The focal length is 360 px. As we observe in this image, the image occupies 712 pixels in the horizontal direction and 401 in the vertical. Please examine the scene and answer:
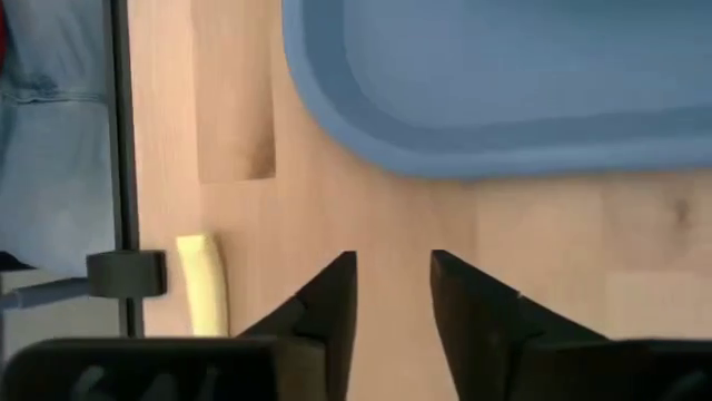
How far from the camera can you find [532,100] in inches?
5.81

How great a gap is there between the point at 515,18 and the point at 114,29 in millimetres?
232

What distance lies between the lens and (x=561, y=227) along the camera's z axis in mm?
145

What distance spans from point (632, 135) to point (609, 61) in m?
0.035

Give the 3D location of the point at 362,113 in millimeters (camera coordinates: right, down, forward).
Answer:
(2, -39, 159)

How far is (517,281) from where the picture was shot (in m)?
0.151

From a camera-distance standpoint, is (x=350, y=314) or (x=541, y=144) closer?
(x=350, y=314)

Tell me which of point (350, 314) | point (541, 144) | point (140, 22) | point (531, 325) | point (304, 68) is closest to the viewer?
point (531, 325)

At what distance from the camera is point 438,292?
0.315ft

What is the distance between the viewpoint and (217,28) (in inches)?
7.76

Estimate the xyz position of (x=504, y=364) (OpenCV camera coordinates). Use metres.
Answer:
(0.026, 0.029, 0.063)

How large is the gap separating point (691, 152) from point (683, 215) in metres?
0.034

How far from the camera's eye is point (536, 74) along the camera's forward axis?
0.482ft

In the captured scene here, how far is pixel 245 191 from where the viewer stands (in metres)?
0.193

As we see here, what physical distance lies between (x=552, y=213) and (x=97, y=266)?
0.815 feet

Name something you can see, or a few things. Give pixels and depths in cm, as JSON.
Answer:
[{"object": "cream handle", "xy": [203, 294], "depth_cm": 19.4}]

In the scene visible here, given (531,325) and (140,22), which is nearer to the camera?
(531,325)

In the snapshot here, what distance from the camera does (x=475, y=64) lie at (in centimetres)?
15.5
